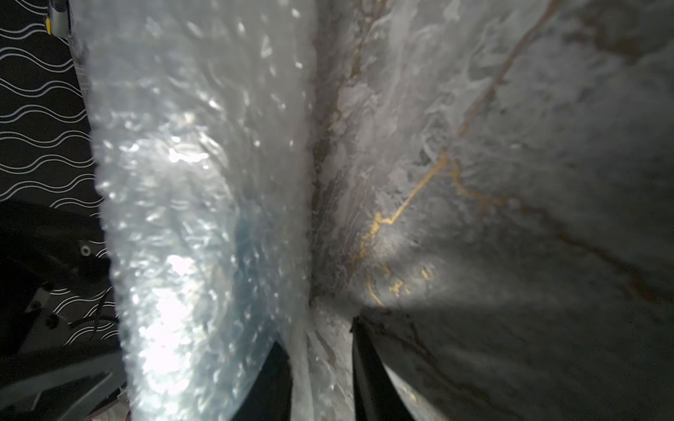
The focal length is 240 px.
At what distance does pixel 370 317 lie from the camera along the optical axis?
0.091 meters

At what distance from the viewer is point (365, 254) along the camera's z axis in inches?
3.39

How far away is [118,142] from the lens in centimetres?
6.2

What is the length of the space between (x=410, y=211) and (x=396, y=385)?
0.212ft

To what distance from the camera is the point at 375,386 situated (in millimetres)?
64

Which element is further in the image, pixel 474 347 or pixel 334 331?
pixel 334 331

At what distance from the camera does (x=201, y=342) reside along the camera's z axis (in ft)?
0.267

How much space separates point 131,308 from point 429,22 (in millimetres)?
119

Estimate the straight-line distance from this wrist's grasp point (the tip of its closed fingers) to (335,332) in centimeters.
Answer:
1.2

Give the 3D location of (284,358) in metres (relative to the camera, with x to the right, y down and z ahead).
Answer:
(-0.014, 0.045, 0.075)

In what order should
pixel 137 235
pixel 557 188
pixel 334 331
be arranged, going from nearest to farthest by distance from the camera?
1. pixel 557 188
2. pixel 137 235
3. pixel 334 331

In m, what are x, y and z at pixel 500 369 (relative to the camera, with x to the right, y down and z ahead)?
(0.048, 0.042, 0.065)

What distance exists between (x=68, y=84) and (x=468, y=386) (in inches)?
27.62

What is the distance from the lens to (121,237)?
0.072m

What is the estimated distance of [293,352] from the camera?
0.331ft

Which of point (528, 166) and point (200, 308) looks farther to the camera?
point (200, 308)

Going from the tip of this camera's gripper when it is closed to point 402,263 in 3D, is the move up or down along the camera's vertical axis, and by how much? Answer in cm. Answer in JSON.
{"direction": "up", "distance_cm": 3.4}

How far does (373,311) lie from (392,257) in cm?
2.4

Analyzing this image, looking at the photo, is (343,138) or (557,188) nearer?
(557,188)

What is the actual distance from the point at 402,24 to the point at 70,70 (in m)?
0.660

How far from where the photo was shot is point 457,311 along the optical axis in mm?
69

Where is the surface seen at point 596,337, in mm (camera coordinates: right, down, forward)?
(58, 26, 51)

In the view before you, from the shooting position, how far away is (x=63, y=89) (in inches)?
17.36

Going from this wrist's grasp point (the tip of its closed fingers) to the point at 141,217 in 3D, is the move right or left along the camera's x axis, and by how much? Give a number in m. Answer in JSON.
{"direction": "left", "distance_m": 0.055}

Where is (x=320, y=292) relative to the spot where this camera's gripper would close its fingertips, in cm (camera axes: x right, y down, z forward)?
(-0.4, -1.4, 1.2)

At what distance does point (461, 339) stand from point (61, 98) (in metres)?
0.695

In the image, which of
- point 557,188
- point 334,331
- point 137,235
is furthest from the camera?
point 334,331
